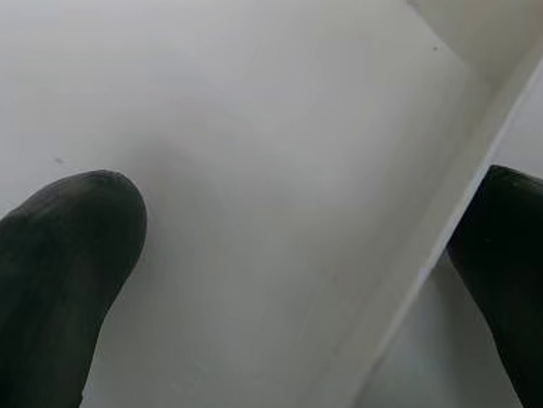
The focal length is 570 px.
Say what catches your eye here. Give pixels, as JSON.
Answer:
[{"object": "rib", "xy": [407, 275]}]

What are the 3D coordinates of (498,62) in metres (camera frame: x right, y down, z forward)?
(0.048, -0.030, 0.120)

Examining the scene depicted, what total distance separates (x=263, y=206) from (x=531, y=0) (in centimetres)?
6.5

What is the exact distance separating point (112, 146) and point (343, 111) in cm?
5.1

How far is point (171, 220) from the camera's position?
0.369 feet

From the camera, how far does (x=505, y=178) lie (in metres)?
0.087

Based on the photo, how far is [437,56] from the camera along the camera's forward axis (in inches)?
5.17

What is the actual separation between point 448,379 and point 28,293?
66 millimetres

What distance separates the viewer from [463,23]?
126mm

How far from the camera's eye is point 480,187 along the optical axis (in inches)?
3.48

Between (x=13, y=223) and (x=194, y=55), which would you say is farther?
(x=194, y=55)

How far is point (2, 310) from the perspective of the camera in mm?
61

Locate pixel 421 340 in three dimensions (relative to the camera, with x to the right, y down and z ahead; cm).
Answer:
(2.4, 2.2, 9.7)

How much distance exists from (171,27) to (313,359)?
3.40 inches

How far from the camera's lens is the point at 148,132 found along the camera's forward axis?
0.124 m

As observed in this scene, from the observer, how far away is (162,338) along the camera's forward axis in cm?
10.1

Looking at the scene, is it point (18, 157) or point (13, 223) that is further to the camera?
point (18, 157)
